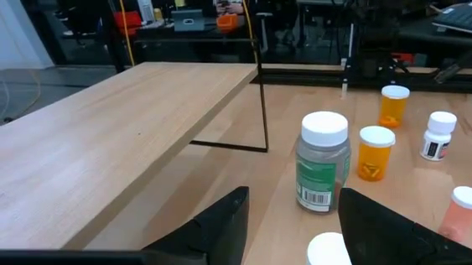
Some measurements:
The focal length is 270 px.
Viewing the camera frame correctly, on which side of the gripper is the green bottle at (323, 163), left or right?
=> right
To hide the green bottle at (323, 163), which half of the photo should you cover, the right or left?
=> right
